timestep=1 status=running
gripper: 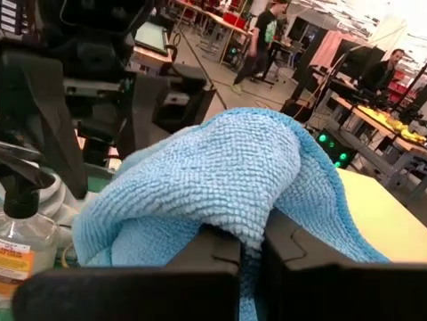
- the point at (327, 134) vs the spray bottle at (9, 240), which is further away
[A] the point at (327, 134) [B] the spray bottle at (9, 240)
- A
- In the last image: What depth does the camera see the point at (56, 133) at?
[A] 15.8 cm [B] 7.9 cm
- A
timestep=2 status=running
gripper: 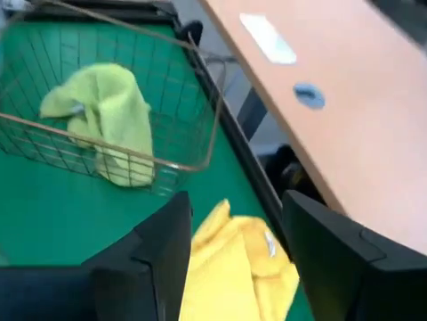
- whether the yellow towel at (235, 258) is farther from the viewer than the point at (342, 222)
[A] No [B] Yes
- B
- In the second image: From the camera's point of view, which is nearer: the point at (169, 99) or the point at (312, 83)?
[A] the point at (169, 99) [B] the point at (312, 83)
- A
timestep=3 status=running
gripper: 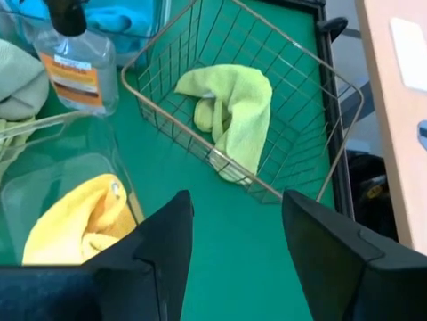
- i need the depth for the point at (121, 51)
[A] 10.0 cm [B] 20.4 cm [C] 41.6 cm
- C
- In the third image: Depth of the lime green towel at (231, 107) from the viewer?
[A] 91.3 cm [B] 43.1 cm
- B
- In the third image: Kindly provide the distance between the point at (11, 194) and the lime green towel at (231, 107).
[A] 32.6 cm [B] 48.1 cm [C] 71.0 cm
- A
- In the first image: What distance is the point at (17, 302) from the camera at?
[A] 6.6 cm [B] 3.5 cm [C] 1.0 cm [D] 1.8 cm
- B
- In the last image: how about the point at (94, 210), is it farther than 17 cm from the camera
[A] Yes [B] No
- A
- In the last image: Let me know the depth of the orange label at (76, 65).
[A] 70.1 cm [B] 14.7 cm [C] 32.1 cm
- C
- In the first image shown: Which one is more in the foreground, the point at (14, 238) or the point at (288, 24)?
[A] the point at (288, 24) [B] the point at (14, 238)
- B
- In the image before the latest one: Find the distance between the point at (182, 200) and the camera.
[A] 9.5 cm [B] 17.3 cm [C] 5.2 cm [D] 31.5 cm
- A
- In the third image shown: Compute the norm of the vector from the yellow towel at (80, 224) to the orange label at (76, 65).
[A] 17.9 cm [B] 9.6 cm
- A
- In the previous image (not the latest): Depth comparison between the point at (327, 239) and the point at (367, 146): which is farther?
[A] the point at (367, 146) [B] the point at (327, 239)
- A
